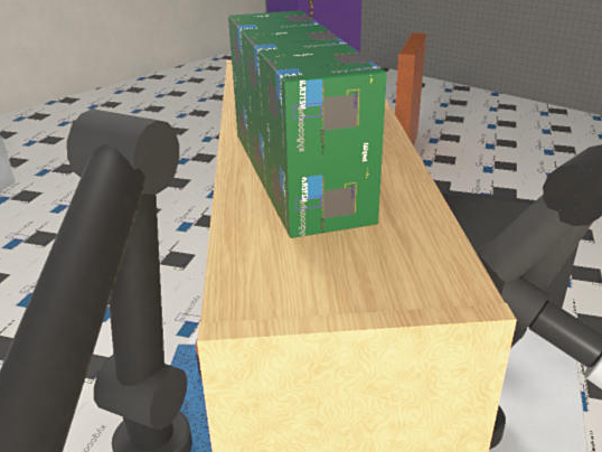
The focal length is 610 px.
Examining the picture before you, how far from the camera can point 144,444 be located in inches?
32.84

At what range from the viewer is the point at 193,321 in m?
2.09

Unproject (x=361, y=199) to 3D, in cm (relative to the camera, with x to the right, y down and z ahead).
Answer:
(3.7, -1.6, 37.5)

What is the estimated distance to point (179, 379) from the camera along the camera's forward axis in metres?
0.82

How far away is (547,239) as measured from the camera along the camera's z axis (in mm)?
648

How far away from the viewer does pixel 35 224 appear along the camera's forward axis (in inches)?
105.85

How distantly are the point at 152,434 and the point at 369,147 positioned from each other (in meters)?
0.62

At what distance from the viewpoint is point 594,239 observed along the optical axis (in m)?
2.50

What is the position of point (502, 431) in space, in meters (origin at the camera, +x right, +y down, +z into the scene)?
(0.291, 0.296, 0.866)

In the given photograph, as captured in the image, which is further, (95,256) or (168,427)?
(168,427)

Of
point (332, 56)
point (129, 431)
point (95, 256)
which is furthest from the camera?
point (129, 431)

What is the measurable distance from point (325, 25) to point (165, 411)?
0.53 metres

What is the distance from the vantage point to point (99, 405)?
2.673 ft

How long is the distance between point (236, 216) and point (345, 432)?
0.498ft

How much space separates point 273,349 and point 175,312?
189.9 centimetres

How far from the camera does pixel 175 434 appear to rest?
0.86 m
